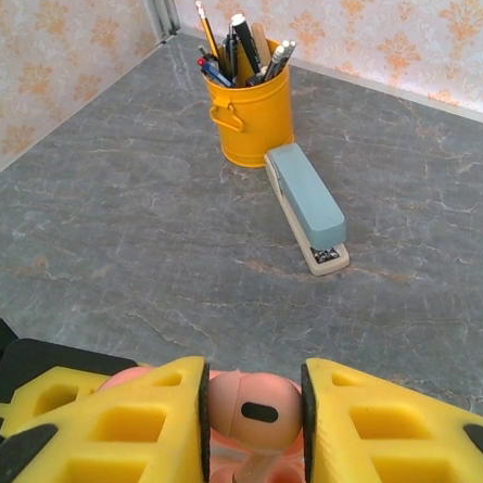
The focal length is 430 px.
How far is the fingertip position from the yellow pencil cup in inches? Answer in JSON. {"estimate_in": 15.1}
